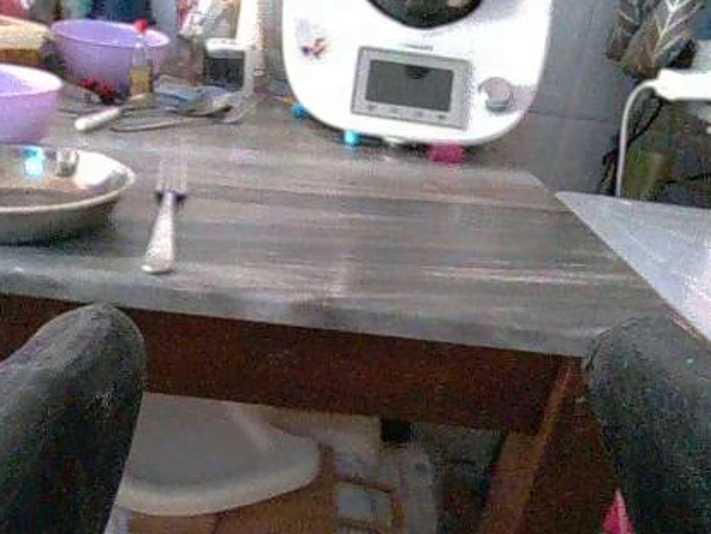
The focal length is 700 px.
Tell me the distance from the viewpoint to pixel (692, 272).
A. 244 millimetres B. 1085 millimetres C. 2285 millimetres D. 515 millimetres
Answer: D
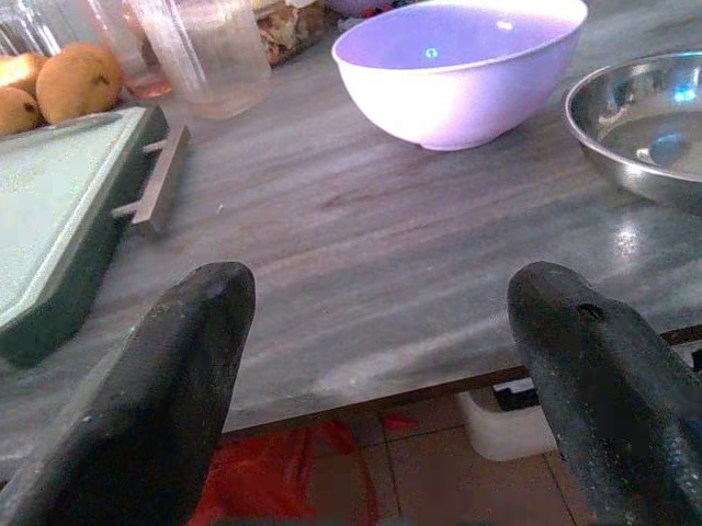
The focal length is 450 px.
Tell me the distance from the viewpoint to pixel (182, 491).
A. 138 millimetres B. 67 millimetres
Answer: B
